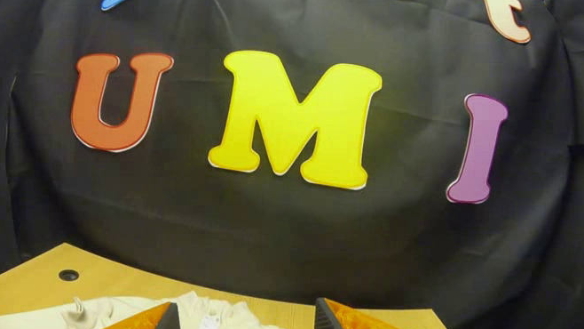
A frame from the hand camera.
[request] If you measured straight from the black cloth wall at pixel x=257, y=223 to the point at x=457, y=319 with a ruler, what would you get?
[reply] That's roughly 740 millimeters.
[request] Give me the range from the camera to the black cloth wall at pixel x=257, y=223.
[reply] 638 millimeters or so.
[request] Judging from the image, how far is the point at x=123, y=93 from the point at x=300, y=115?
[reply] Roughly 454 millimeters.
